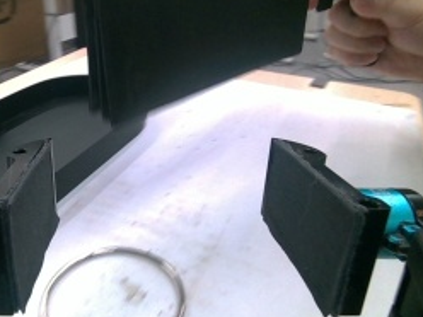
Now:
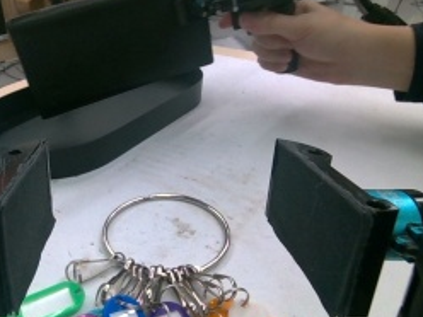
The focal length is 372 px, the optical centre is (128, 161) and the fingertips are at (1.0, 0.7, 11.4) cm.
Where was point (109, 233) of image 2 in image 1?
[49, 307]
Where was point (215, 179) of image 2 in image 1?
[165, 223]
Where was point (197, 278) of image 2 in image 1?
out of view
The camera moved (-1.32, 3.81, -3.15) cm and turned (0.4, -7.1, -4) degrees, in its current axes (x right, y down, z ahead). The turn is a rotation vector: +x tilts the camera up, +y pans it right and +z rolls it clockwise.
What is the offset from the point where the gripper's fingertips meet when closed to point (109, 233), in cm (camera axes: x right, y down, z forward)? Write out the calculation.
Same point in image 1: (49, 307)
Lens distortion: small
Without the rotation = (49, 307) rotated by (-0.4, 7.1, 4) degrees = (86, 303)
Shift in y = 303 - 233 = 70 px
Pixels from centre = 303 - 161 = 142 px
Depth = (focal length × move down - pixels from centre × move ahead) / shift = (372 × 3.81 - 142 × (-3.15)) / 70 = (1417.32 - (-447.3)) / 70 = 1864.62 / 70 = 26.6 cm
Right of the camera = (x - centre x) × depth / focal length = (109 - 128) × 26.6 / 372 = -1.4 cm
Down from the camera = (y - centre y) × depth / focal length = (233 - 161) × 26.6 / 372 = 5.1 cm
Offset = (right, down, depth) - fingertips = (-1.4, 5.1, 26.6) - (1.0, 0.7, 11.4) = (-2.4, 4.4, 15.2) cm
Between the fingers? no
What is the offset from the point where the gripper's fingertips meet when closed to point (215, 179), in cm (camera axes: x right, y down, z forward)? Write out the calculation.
Same point in image 1: (165, 223)
Lens distortion: small
Without the rotation = (165, 223) rotated by (-0.4, 7.1, 4) degrees = (208, 231)
Shift in y = 231 - 179 = 52 px
Pixels from centre = 231 - 161 = 70 px
Depth = (focal length × move down - pixels from centre × move ahead) / shift = (372 × 3.81 - 70 × (-3.15)) / 52 = (1417.32 - (-220.5)) / 52 = 1637.82 / 52 = 31.5 cm
Right of the camera = (x - centre x) × depth / focal length = (215 - 128) × 31.5 / 372 = 7.4 cm
Down from the camera = (y - centre y) × depth / focal length = (179 - 161) × 31.5 / 372 = 1.5 cm
Offset = (right, down, depth) - fingertips = (7.4, 1.5, 31.5) - (1.0, 0.7, 11.4) = (6.4, 0.8, 20.1) cm
Between the fingers? no
